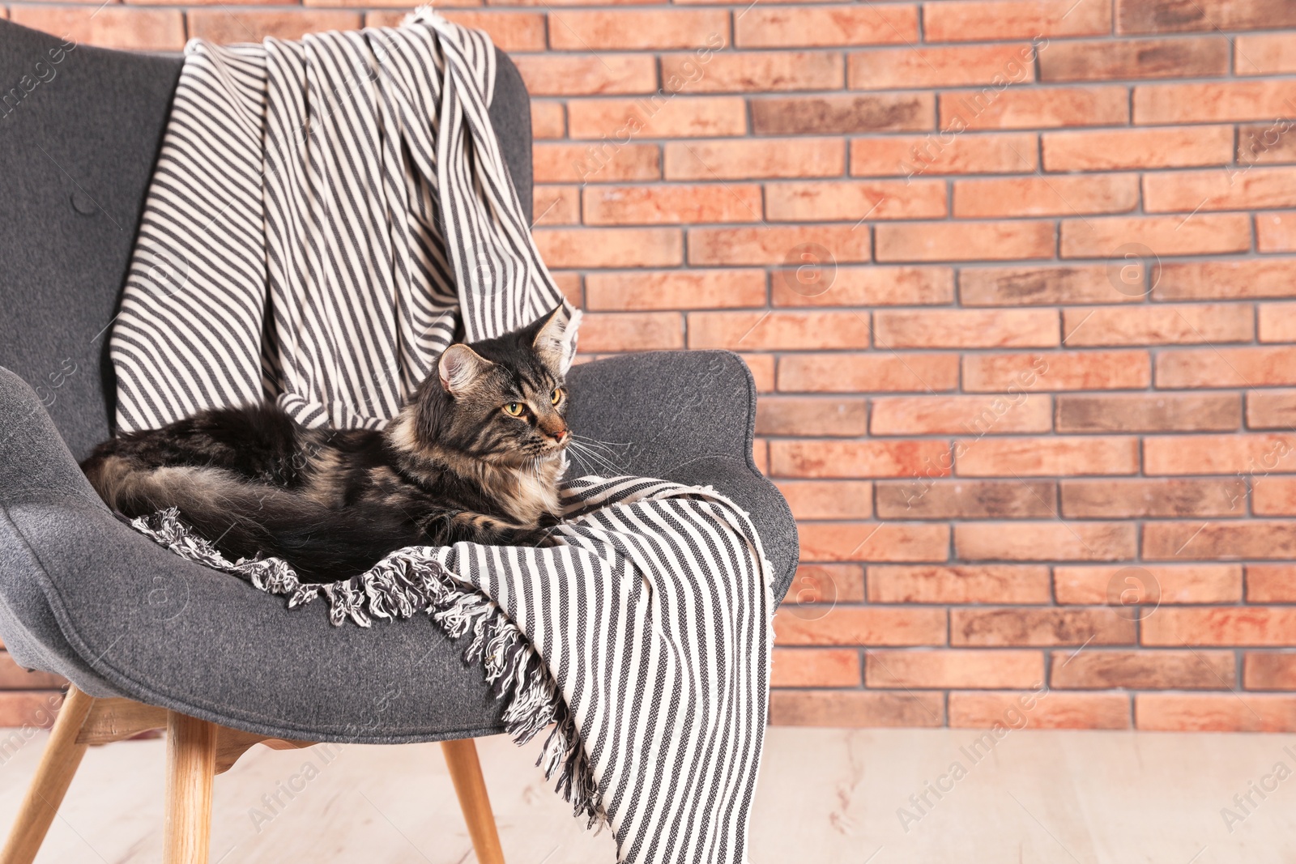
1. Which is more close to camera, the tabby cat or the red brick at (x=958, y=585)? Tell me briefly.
The tabby cat is the nearer one.
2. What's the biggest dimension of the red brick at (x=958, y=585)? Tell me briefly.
Around 0.7ft long.
